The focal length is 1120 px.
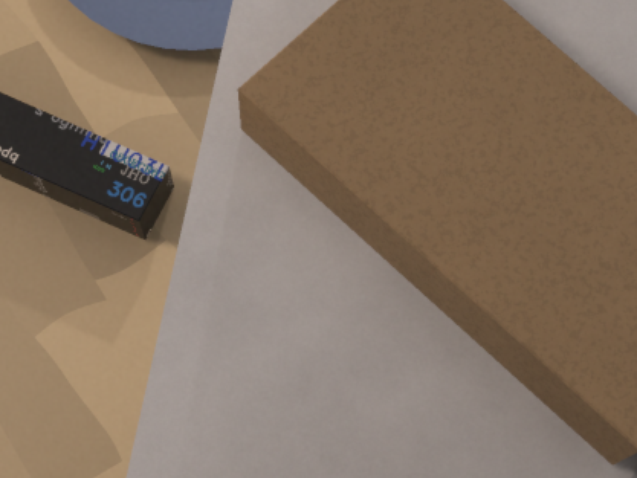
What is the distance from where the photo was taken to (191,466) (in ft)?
1.40

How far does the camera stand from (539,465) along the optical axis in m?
0.43

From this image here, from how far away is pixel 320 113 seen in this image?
17.16 inches

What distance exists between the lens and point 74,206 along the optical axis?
785 millimetres

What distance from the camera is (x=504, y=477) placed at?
42.7 cm

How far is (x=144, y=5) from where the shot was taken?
0.83m

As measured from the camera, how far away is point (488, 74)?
0.44 metres

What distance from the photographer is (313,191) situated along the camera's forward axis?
46.0 centimetres
